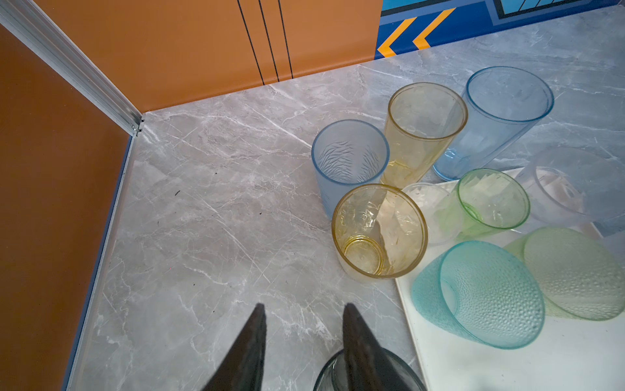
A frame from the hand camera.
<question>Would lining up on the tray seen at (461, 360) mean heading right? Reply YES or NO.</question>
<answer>YES</answer>
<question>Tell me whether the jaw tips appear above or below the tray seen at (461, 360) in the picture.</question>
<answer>above</answer>
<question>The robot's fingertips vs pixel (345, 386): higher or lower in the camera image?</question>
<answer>higher</answer>
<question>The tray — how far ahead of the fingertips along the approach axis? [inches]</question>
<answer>3.3 in</answer>
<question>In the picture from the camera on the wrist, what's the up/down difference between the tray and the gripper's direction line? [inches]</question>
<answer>7.6 in down</answer>
